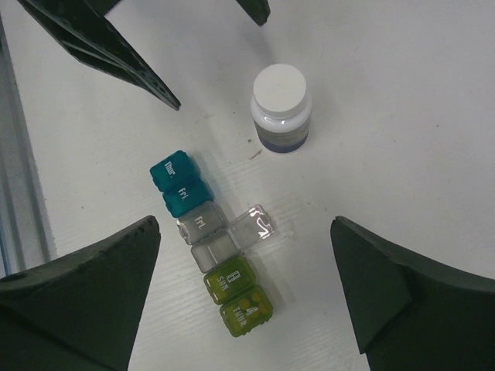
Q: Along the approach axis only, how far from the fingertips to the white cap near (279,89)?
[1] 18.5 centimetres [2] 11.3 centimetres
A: 2
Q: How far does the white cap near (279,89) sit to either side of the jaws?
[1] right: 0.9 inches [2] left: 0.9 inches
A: 1
